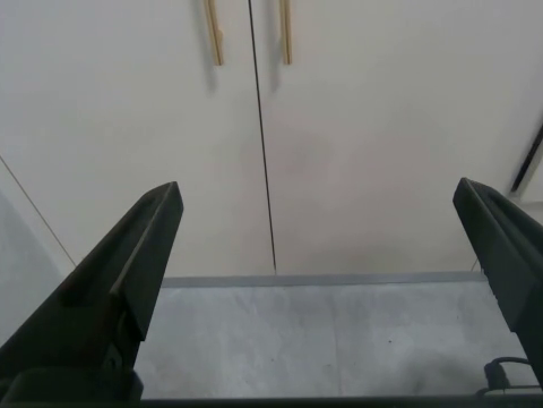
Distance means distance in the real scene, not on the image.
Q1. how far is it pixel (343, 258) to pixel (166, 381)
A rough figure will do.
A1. 16 inches

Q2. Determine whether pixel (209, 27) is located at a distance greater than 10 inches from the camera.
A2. yes

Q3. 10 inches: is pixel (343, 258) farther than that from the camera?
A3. yes

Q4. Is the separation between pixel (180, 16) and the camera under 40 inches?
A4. yes

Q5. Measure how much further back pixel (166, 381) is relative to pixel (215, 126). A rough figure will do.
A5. 7 inches

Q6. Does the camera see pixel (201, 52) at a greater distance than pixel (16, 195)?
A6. no

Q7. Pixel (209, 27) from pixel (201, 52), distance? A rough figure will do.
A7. 2 inches

